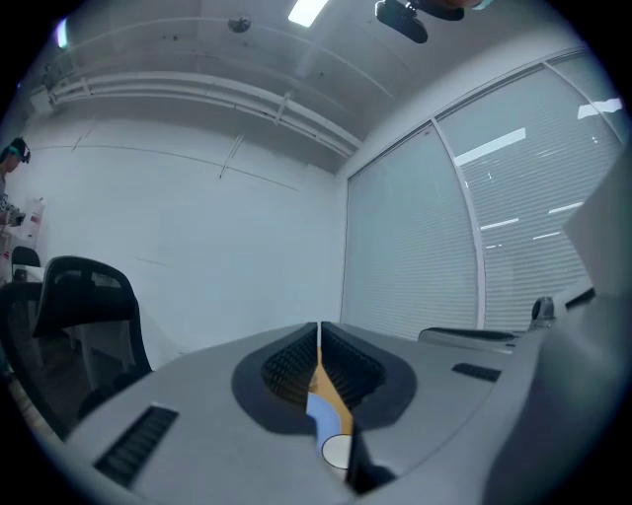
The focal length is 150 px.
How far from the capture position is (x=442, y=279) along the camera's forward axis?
656mm

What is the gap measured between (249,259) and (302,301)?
2.096 ft

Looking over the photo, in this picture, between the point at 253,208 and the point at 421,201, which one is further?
the point at 253,208

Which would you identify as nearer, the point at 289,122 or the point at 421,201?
the point at 421,201

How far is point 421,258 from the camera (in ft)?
2.61

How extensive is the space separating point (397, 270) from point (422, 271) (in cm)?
17.5

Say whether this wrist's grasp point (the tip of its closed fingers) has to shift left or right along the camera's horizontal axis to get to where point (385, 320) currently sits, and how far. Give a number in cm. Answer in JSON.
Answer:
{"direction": "right", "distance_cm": 46.5}

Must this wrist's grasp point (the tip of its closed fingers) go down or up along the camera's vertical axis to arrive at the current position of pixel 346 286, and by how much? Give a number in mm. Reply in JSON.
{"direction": "down", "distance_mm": 261}

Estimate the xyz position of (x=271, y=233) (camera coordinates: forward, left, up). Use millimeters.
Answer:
(1380, 440, 187)

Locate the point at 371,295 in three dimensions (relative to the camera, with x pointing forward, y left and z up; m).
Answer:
(1.074, -0.418, -0.327)

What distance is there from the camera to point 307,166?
171.7 cm

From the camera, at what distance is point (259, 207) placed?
135.9 cm

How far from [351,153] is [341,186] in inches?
17.61

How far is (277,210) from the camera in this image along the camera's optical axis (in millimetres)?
1446

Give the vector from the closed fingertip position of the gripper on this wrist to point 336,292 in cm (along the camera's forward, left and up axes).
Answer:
(127.0, -17.5, -32.6)

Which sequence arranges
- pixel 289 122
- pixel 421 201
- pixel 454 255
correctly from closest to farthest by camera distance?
pixel 454 255 → pixel 421 201 → pixel 289 122

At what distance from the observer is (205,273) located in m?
1.06

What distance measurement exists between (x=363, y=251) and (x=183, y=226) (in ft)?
5.16

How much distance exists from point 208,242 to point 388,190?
156.7 centimetres

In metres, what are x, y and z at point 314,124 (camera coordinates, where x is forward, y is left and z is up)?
(1.283, 0.026, 1.356)

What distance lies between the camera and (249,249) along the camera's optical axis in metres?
1.26

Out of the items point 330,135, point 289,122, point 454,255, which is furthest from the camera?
point 330,135

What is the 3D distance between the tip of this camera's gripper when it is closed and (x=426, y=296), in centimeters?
89.2

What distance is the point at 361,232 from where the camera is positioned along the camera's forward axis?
130.2 centimetres

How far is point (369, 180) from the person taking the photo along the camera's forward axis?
1.32 metres

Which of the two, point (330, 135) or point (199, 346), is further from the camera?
point (330, 135)

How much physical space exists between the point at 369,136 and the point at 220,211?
175.0 centimetres
